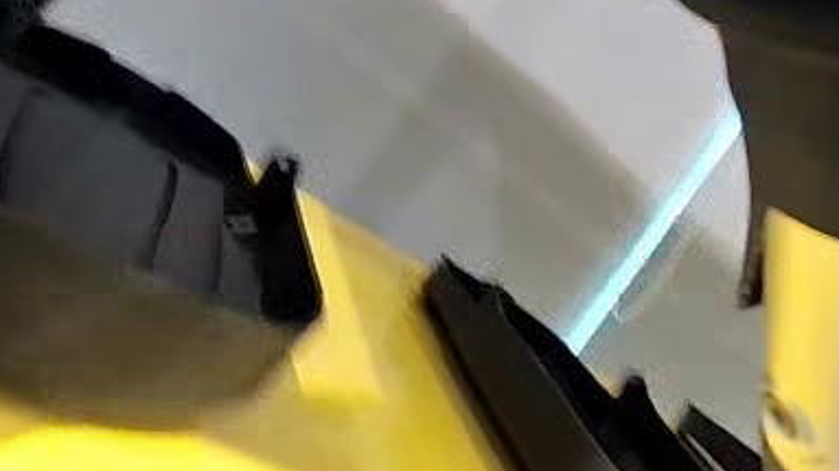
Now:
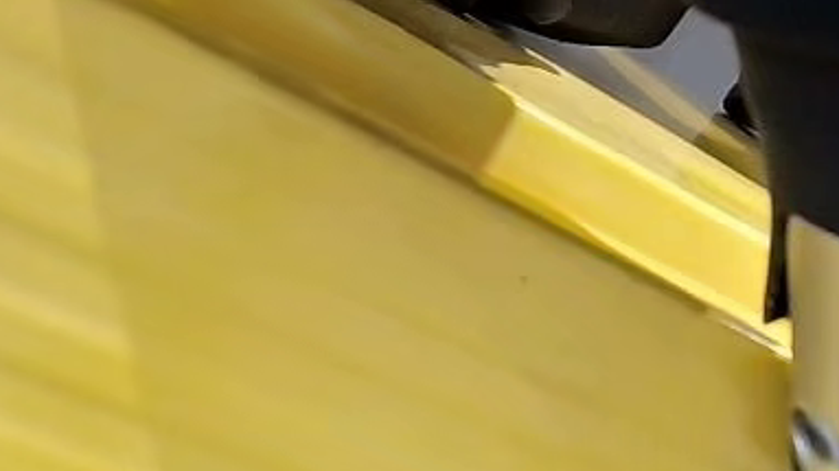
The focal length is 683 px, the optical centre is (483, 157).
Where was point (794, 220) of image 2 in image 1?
on the gripper
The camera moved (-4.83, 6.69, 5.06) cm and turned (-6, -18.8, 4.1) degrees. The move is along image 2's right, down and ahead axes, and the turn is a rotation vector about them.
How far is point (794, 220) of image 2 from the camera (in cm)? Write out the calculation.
Match in image 1: it moves with the camera, so can't triangulate
Depth ≈ 6.5 cm
